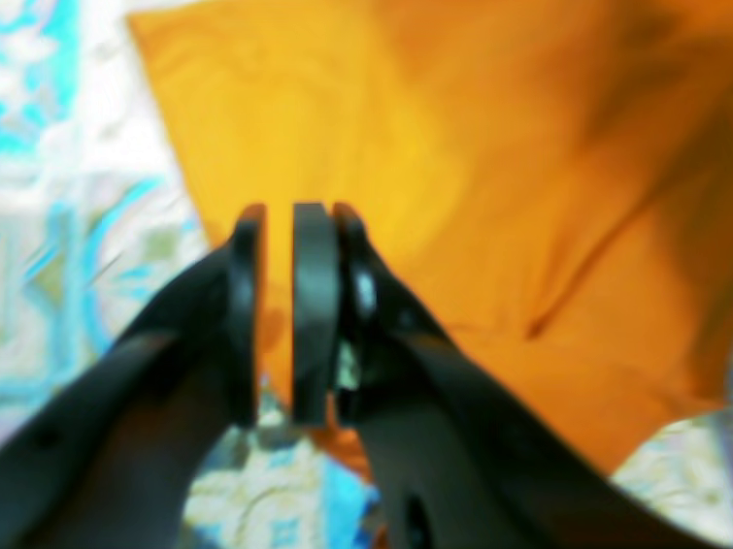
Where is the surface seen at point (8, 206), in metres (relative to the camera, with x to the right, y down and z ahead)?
(-0.135, -0.026, 0.182)

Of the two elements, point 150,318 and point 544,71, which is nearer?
point 150,318

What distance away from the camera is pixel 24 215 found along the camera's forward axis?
183 millimetres

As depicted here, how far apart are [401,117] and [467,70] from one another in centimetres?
3.8

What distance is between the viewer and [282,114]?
21.2cm

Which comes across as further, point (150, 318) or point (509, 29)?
point (509, 29)

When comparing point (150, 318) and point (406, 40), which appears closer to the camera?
point (150, 318)

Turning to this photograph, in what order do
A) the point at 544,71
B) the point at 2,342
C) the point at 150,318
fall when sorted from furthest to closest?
the point at 544,71
the point at 2,342
the point at 150,318

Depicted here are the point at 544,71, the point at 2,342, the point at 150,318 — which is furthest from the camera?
the point at 544,71

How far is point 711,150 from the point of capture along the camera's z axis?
0.853 ft

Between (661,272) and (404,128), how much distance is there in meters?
0.129

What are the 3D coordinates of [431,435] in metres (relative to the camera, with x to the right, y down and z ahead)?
(0.009, 0.022, 0.074)

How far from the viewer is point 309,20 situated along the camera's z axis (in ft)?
0.721

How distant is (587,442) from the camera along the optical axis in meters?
0.230

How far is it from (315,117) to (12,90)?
4.66 inches

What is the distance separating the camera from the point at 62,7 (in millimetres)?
194

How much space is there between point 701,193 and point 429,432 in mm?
238

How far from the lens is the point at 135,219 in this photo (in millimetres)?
193

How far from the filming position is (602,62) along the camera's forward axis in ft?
0.814

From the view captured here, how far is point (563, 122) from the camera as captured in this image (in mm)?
243

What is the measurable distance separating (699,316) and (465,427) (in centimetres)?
22.6

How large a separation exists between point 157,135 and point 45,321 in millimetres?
83

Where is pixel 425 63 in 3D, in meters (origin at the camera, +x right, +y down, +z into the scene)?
(0.024, -0.091, 0.231)
